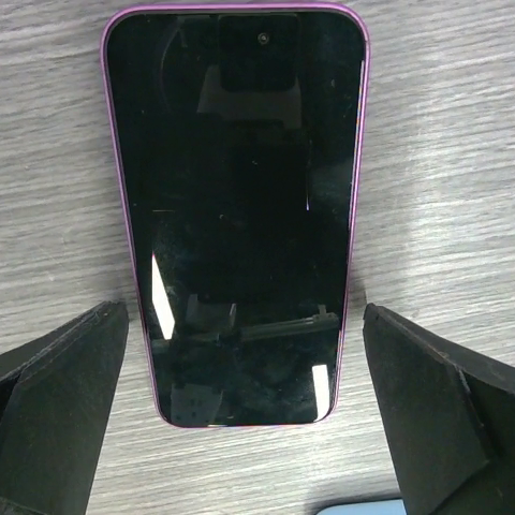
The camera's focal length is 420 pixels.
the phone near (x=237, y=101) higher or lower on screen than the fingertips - higher
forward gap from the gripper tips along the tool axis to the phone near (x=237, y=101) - 0.026 m
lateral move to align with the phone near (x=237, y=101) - 0.001 m to the left
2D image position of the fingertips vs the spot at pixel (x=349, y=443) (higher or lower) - higher
